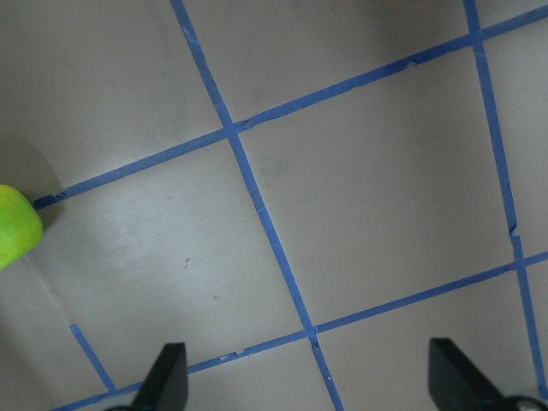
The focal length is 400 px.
To line the hand up with the apple, how far left or right, and how far up or down in cm? Reply in plain English.
=> 23.8 cm left and 1.4 cm up in the end effector's frame.
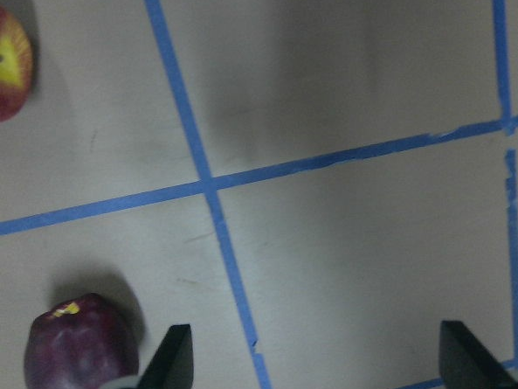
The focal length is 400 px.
To line the hand up with the apple at <16, 57>, how far left or right, and how far up or down in cm? Reply in plain English.
=> 17.3 cm left and 12.5 cm up in the end effector's frame.
